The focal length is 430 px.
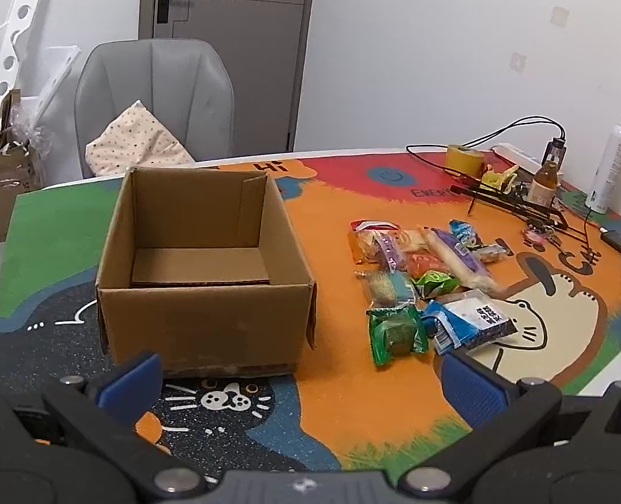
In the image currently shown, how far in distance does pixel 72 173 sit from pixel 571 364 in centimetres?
204.2

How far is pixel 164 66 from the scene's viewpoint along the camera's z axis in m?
1.118

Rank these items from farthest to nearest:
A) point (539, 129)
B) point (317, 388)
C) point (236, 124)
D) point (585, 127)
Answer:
point (236, 124) > point (539, 129) > point (585, 127) > point (317, 388)

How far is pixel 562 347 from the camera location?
1.368 ft

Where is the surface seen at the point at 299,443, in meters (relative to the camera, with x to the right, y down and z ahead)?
(-0.008, 0.140, 0.292)

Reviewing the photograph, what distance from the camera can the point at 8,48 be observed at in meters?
1.322

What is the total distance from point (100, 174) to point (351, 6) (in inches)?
52.44

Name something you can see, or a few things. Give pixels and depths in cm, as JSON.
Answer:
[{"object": "empty cardboard box", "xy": [204, 271], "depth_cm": 43.9}]

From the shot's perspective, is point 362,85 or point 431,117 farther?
point 362,85

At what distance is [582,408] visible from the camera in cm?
7.9

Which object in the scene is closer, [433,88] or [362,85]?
[433,88]

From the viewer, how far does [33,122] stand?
1.483m

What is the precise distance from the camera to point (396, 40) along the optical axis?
148.0 cm

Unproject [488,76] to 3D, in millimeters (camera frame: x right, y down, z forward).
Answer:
(541, -531, 1143)

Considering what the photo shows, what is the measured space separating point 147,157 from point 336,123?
1092 millimetres

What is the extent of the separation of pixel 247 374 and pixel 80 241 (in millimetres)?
288

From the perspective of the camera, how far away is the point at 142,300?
10.48 inches

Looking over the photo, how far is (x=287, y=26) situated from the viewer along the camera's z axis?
2.003m
